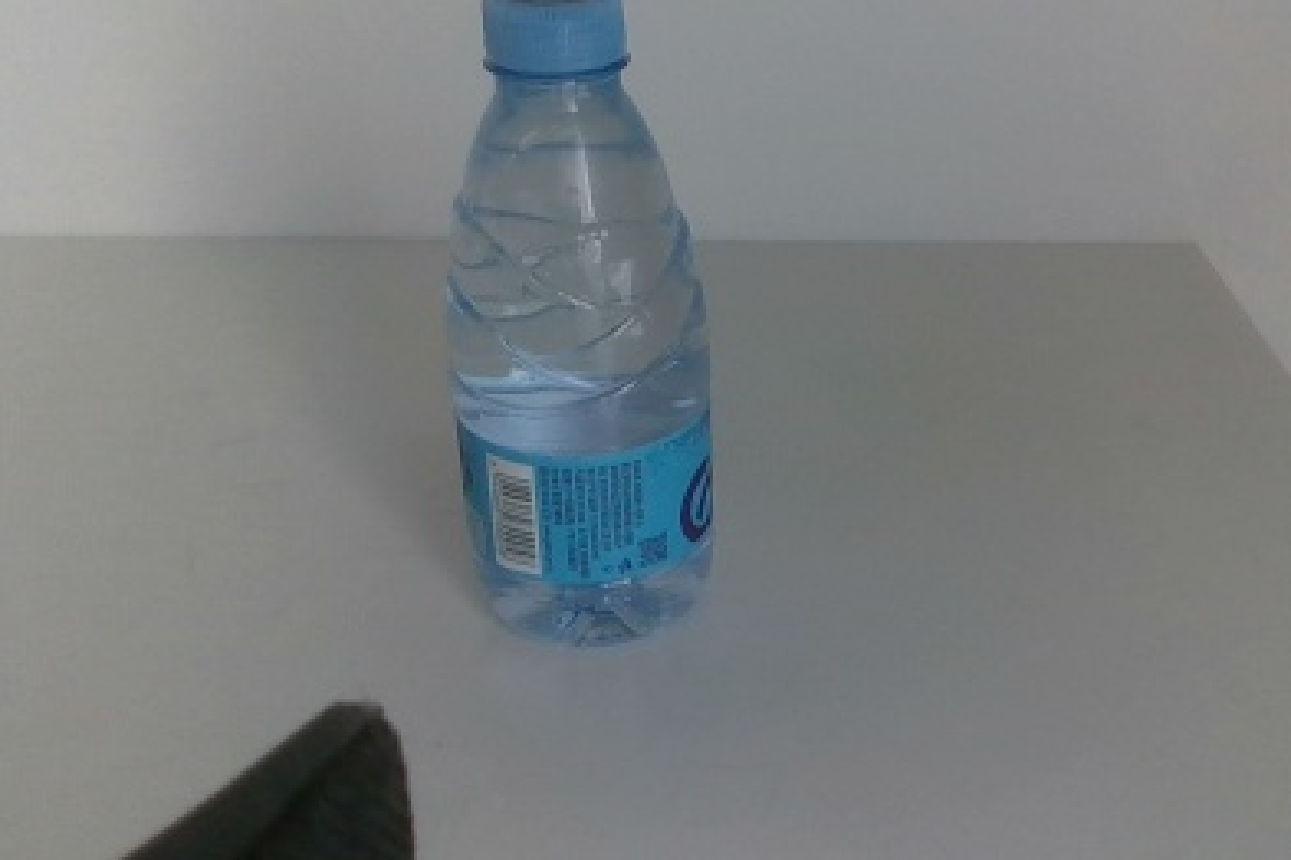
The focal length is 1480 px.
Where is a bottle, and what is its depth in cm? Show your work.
Location: (573, 293)
Edge pixels: (447, 321), (703, 305)
Size in the image = √((703 - 447)² + (321 - 305)²) = 256 px
Actual size ≈ 6.3 cm
Distance from the camera = focal length · actual size / size in the image = 1480 · 6.3 / 256 = 36.4 cm
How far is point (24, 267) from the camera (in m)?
0.610
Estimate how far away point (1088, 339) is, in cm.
59.1
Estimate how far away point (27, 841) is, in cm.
34.2
